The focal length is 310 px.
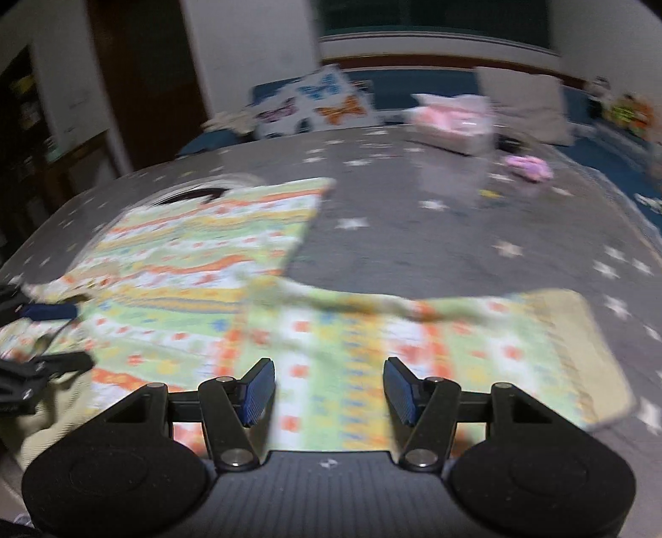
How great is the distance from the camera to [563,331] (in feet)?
0.517

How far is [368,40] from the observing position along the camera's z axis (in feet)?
6.187

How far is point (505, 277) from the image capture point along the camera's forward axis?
0.213m

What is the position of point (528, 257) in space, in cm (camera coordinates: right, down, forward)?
(16.5, -1.2, 22.5)

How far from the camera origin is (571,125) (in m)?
1.396

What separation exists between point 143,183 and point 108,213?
11.6 centimetres

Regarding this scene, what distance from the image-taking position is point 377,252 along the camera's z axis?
0.255 metres

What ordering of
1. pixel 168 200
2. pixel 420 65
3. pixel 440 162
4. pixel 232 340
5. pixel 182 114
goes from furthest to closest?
1. pixel 182 114
2. pixel 420 65
3. pixel 168 200
4. pixel 440 162
5. pixel 232 340

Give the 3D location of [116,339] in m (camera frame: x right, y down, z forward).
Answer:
(-0.172, 0.054, 0.204)

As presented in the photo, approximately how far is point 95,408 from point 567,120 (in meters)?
2.258

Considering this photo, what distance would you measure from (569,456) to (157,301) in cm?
27.8

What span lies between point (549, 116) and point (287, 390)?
2.037 metres

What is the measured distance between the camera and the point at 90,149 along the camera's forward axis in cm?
177.0

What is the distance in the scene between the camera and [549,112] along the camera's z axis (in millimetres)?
1357

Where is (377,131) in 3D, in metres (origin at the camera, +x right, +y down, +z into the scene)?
(0.086, -0.256, 0.542)

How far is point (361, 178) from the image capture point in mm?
377

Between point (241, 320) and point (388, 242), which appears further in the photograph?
point (388, 242)

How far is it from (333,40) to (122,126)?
1766mm

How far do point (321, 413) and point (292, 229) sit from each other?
0.178 m

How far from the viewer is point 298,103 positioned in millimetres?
1455

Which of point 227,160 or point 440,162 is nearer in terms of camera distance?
point 440,162

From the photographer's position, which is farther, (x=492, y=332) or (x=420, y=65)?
(x=420, y=65)

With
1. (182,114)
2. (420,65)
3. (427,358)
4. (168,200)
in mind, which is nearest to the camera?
(427,358)
